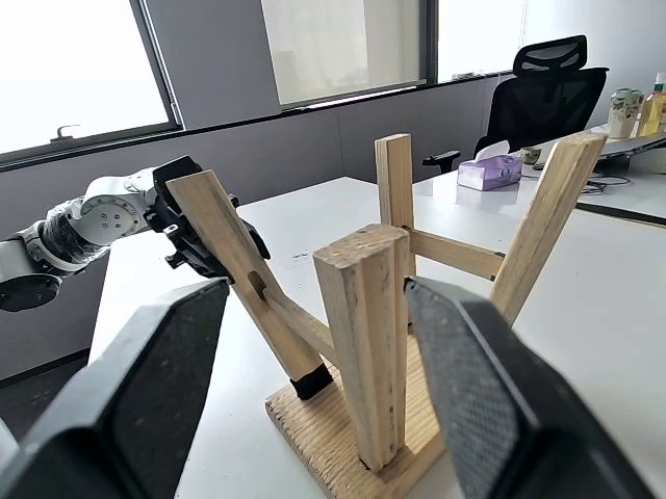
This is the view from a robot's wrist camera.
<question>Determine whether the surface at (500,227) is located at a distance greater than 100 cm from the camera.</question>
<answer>no</answer>
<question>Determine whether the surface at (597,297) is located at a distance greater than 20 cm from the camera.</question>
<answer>yes</answer>
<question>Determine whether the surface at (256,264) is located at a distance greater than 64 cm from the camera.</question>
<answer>no</answer>
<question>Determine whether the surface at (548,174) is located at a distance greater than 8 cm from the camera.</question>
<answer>yes</answer>
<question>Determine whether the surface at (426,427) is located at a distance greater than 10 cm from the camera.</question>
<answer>yes</answer>
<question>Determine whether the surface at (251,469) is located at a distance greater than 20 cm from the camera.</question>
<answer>yes</answer>
